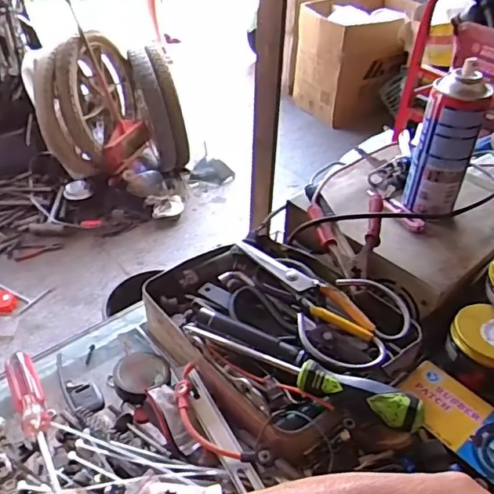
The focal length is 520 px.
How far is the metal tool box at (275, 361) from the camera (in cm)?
54.0
